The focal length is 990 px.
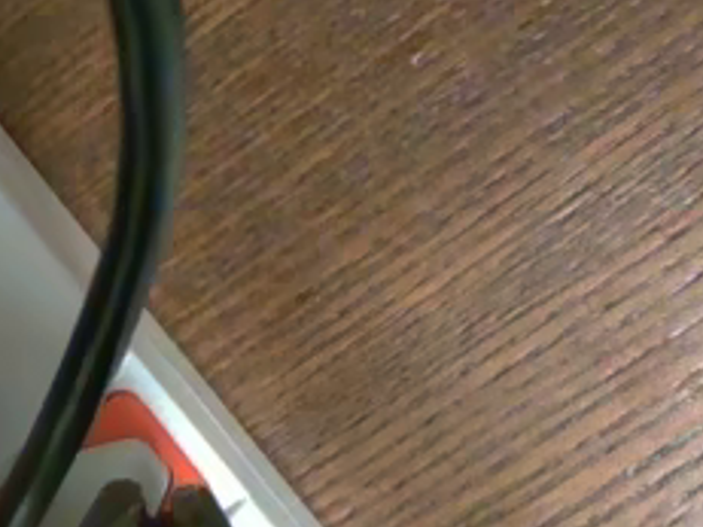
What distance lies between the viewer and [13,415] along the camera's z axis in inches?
3.97

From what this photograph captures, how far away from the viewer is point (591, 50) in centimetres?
12.0

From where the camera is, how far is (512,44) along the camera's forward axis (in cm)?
12.0

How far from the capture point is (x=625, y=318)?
0.125 meters

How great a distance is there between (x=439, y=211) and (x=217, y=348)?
0.032 metres

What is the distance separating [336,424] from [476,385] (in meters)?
0.017

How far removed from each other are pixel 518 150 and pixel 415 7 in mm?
21

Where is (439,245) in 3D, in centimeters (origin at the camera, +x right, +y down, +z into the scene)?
(1.0, -0.2, 12.3)

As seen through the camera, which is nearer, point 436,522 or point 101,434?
point 101,434

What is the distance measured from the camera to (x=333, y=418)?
0.125 m

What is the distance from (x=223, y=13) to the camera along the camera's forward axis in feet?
0.386

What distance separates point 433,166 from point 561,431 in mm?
35

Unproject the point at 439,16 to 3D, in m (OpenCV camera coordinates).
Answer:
(0.010, -0.029, 0.119)

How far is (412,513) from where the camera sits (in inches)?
5.01

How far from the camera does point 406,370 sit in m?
0.125

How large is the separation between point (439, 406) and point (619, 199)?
3.2 cm

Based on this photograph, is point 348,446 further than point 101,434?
Yes

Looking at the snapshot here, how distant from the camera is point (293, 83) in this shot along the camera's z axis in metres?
0.120

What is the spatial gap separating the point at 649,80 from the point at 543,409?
0.133ft

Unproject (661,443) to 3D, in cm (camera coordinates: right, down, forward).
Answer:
(3.6, 2.1, 12.7)
